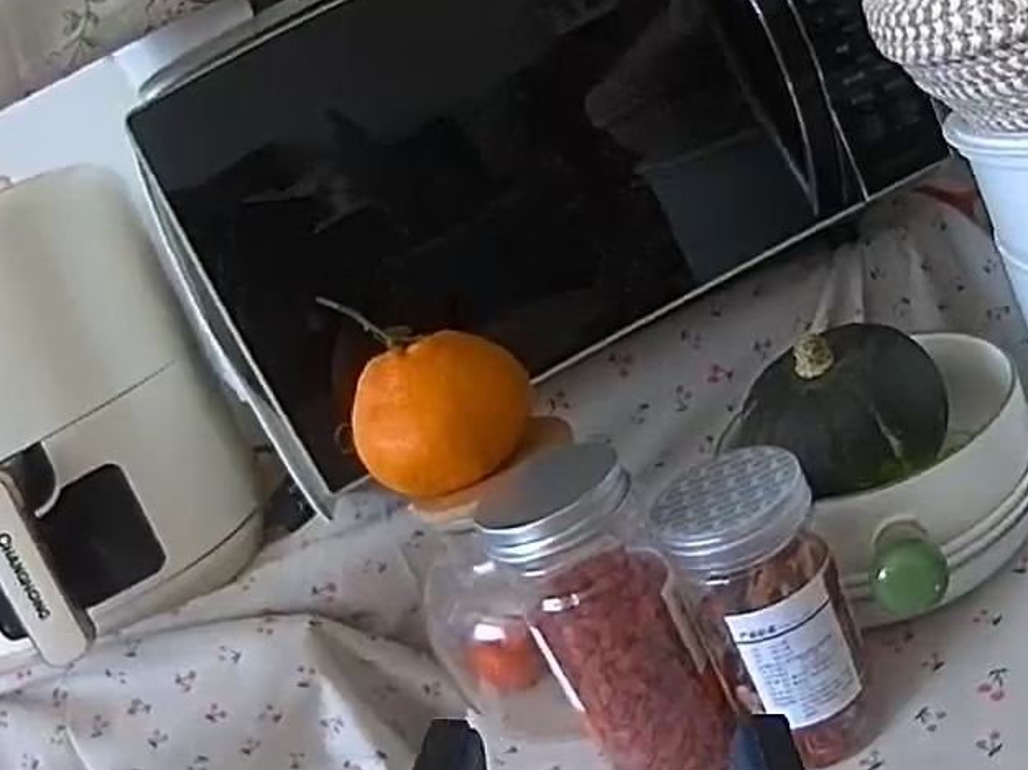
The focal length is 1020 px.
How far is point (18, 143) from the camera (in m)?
0.715
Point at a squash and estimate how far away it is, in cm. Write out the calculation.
Position in the image: (444, 405)
Endpoints: (395, 491), (431, 334)
Span in the image = √((431 - 395)² + (491 - 334)²) = 161 px
Real span ≈ 7.1 cm
Distance from the camera = focal length × real span / span in the image = 1020 × 7.1 / 161 = 45.0 cm
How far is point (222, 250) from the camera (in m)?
0.487
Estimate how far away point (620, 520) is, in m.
0.353
